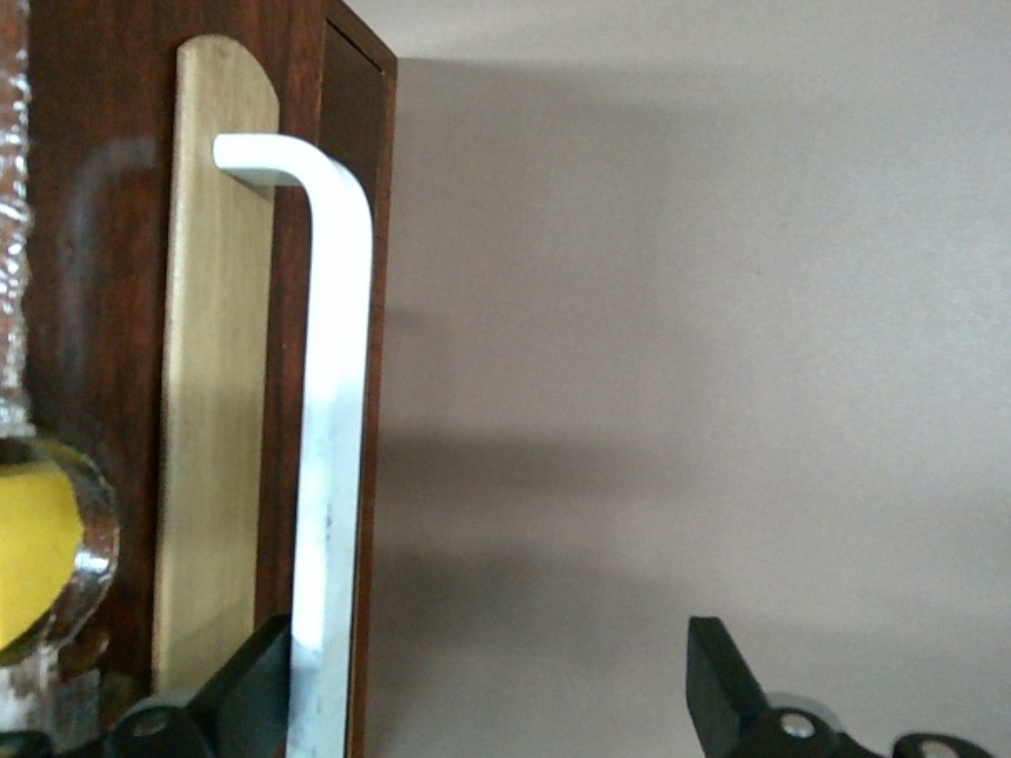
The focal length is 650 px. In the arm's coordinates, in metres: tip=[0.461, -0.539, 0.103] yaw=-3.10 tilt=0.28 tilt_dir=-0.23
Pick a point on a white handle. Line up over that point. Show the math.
White handle: pixel (268, 159)
Where the gripper would land: (587, 549)
Offset right in the image ≈ -0.035 m
Offset up in the image ≈ 0.116 m
Image right, in the arm's axes = (cos(yaw), sin(yaw)) = (cos(-3.10), sin(-3.10)) = (-0.999, -0.042)
Image up, in the arm's axes = (-sin(yaw), cos(yaw)) = (0.042, -0.999)
Move = offset right · image right + offset up · image up = -0.035 · (-0.999, -0.042) + 0.116 · (0.042, -0.999) = (0.040, -0.114) m
Goal = tip + move = (0.461, -0.539) + (0.040, -0.114) = (0.501, -0.653) m
Length of the move = √(0.040² + (-0.114)²) = 0.121 m
Lined up already (within 0.02 m)? 0.121 ≥ 0.02, so no
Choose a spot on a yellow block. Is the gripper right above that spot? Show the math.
Yellow block: pixel (39, 507)
Where the gripper would land: (587, 549)
Offset right in the image ≈ -0.060 m
Offset up in the image ≈ 0.047 m
Image right, in the arm's axes = (cos(yaw), sin(yaw)) = (cos(-3.10), sin(-3.10)) = (-0.999, -0.042)
Image up, in the arm's axes = (-sin(yaw), cos(yaw)) = (0.042, -0.999)
Move = offset right · image right + offset up · image up = -0.060 · (-0.999, -0.042) + 0.047 · (0.042, -0.999) = (0.062, -0.044) m
Goal = tip + move = (0.461, -0.539) + (0.062, -0.044) = (0.523, -0.583) m
Length of the move = √(0.062² + (-0.044)²) = 0.076 m
Lined up (within 0.02 m)? 0.076 ≥ 0.02, so no
